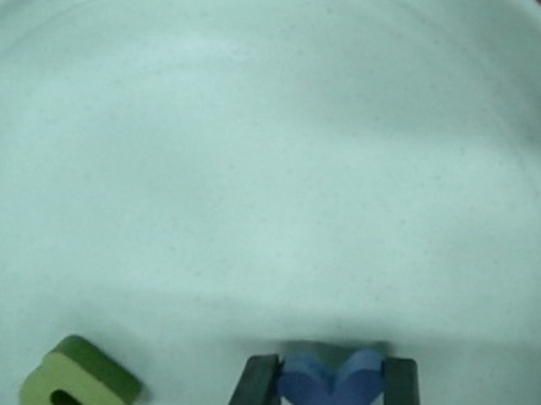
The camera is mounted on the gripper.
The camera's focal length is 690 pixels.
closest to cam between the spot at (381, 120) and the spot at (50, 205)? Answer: Measured from the camera, the closer of the spot at (381, 120) and the spot at (50, 205) is the spot at (381, 120).
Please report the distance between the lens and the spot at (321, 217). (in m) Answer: From the viewpoint of this photo, the spot at (321, 217) is 0.157 m away.
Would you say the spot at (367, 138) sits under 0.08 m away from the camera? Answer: no
